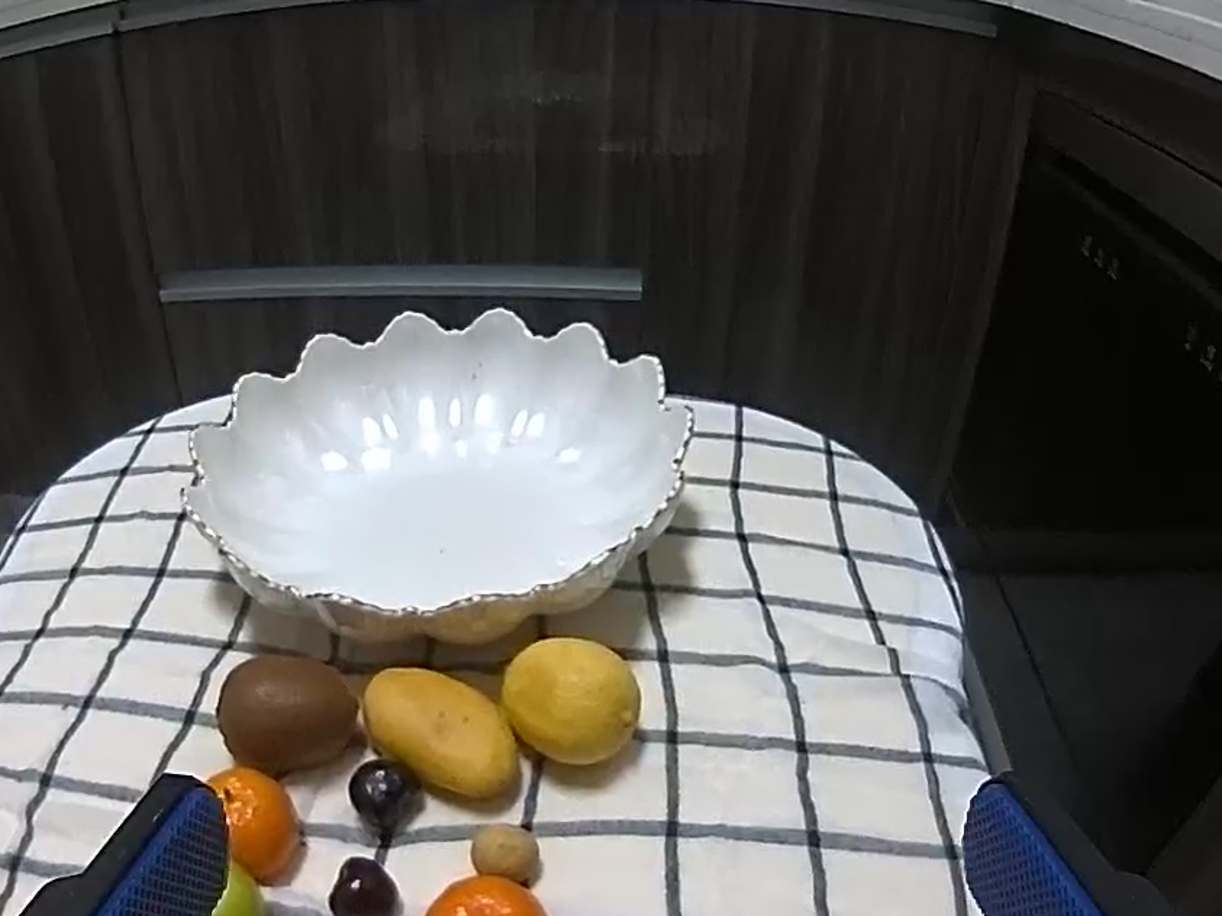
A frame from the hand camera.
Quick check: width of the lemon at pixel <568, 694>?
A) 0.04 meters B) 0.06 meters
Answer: B
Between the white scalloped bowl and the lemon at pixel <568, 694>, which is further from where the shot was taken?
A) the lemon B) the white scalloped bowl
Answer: B
